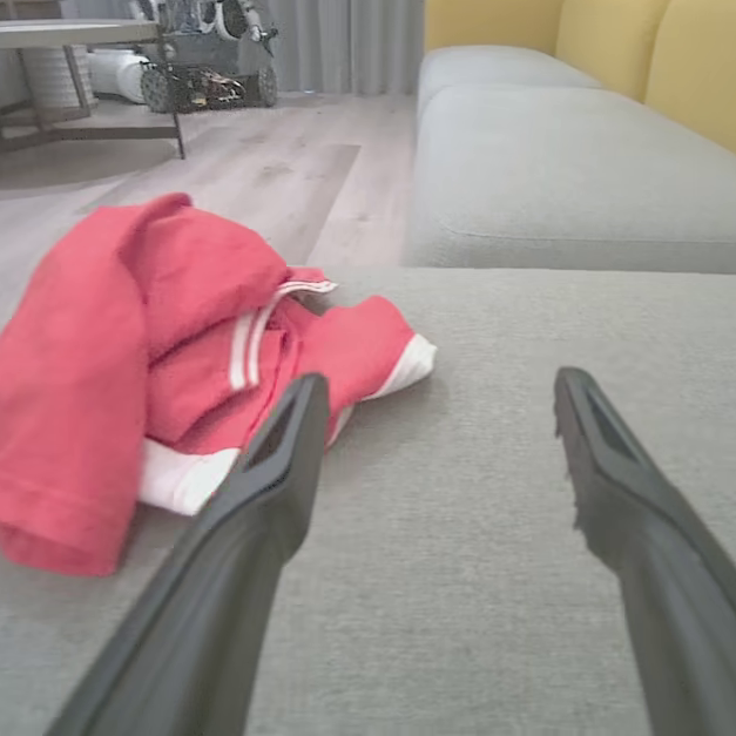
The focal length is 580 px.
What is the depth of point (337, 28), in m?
3.431
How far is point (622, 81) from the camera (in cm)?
169.6
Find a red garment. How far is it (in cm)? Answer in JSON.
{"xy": [157, 344], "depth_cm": 27.2}
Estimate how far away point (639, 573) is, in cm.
7.3
